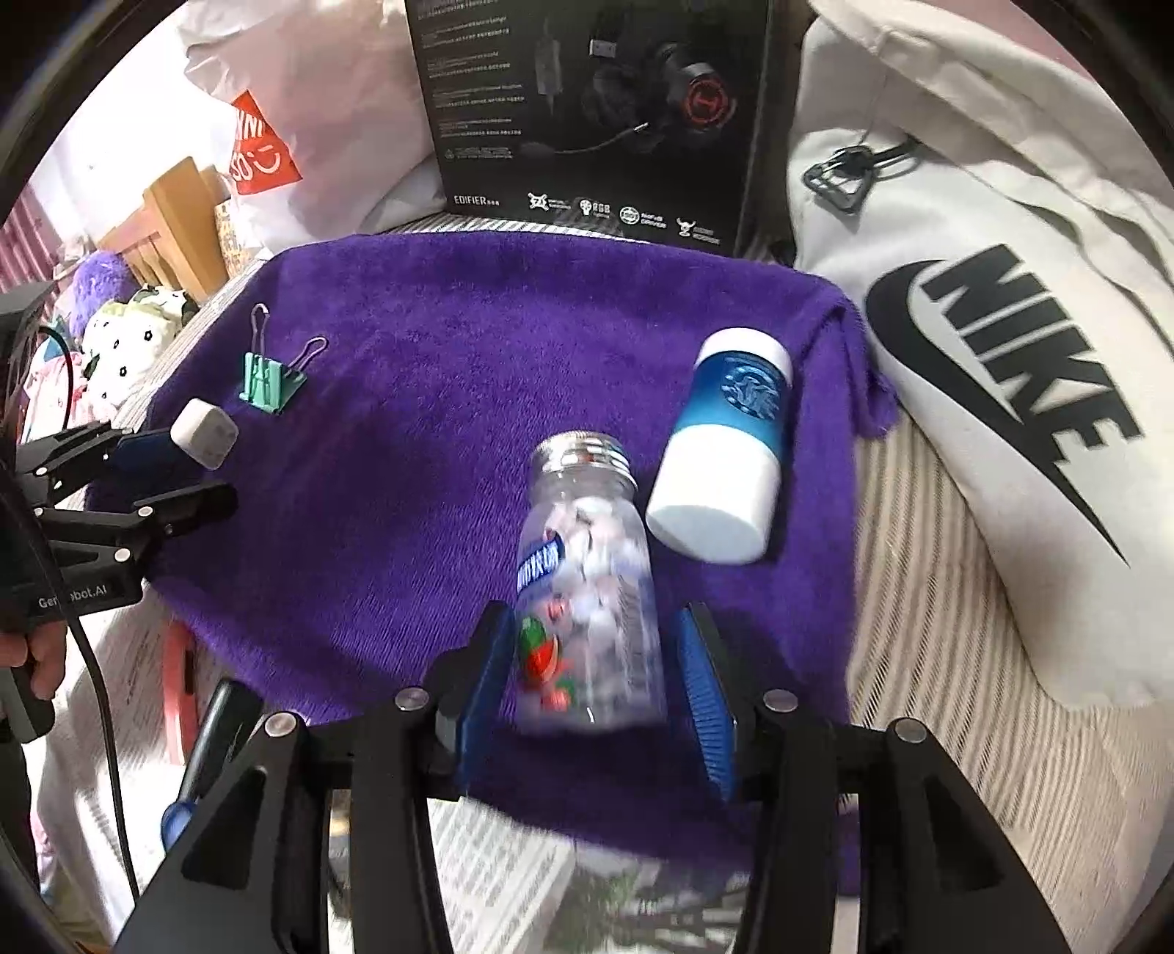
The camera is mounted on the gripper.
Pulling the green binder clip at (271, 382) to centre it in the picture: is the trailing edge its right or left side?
left
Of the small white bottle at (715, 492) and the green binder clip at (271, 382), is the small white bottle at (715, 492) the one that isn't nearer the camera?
no
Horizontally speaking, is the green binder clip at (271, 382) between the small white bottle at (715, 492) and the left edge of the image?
yes
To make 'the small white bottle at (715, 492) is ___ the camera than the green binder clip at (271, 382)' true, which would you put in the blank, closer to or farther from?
closer to
